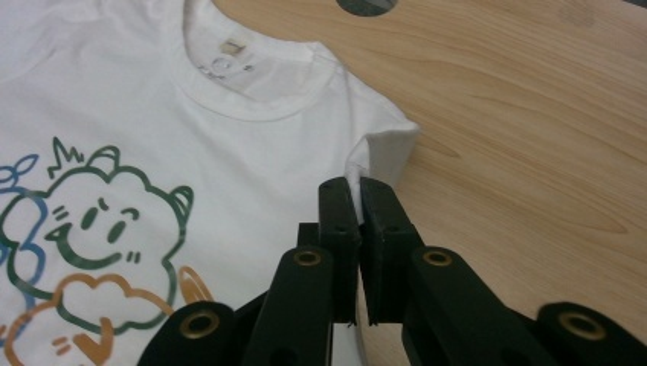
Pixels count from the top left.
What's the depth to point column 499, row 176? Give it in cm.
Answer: 19.7
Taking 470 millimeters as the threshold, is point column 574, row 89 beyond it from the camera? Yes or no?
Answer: no
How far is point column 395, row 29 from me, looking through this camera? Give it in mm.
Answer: 240
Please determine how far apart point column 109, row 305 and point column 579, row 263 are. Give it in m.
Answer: 0.252
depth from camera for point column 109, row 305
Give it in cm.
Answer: 17.4
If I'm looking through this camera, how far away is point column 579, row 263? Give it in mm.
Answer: 178
